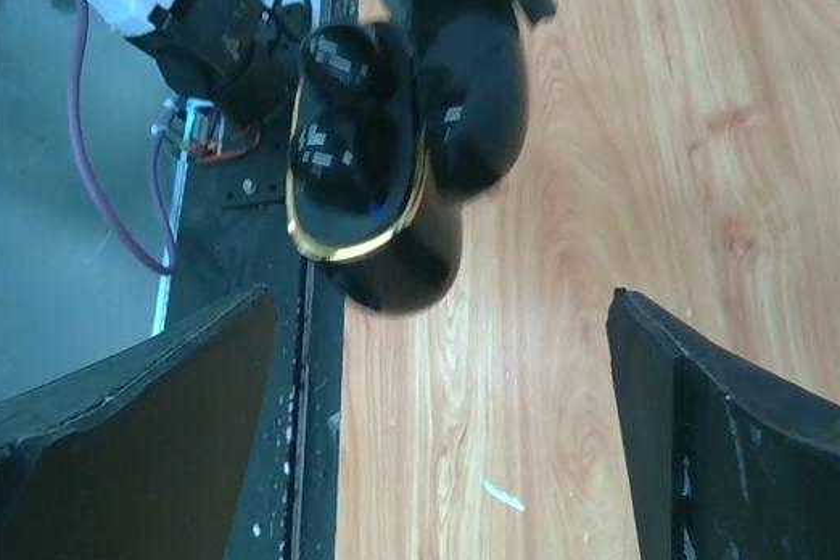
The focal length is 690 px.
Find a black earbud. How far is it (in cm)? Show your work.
Location: (340, 156)
Edges: (333, 207), (350, 107)
Apparent size = sqrt((350 - 333)^2 + (207 - 107)^2) = 101 px
True size ≈ 1.5 cm
Depth = focal length * true size / apparent size = 690 * 1.5 / 101 = 10.2 cm
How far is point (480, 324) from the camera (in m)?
0.471
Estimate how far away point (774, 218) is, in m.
0.439
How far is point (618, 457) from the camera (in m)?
0.413
